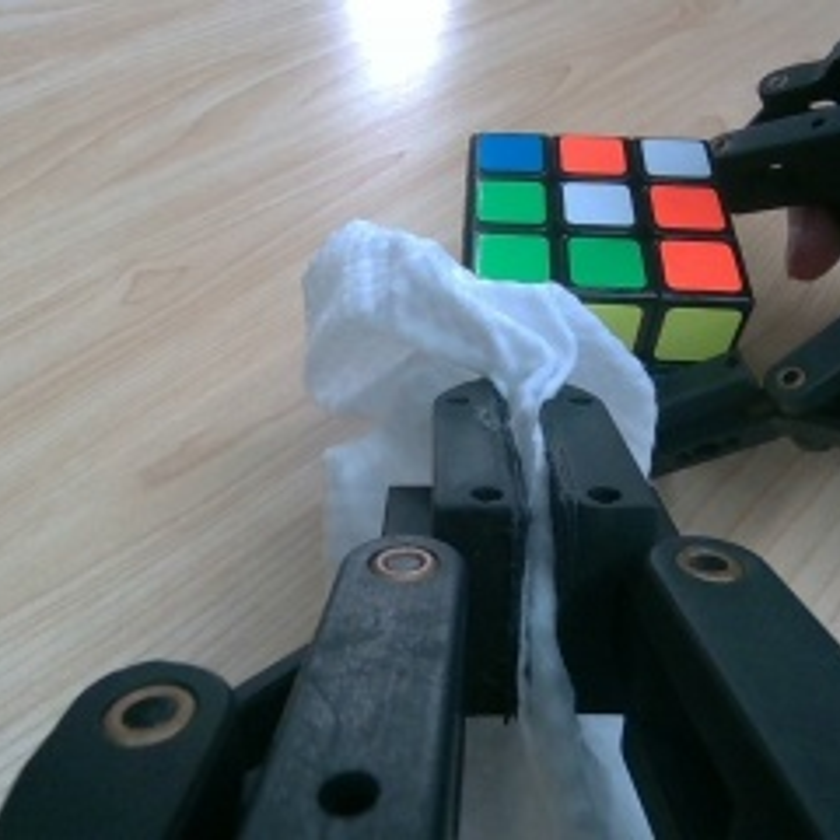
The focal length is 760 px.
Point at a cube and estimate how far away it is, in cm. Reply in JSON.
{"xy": [596, 218], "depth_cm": 15.3}
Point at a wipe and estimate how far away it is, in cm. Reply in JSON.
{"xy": [418, 327], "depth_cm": 10.7}
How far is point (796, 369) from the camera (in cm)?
14.1
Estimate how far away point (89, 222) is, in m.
0.234
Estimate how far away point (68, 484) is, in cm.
17.8
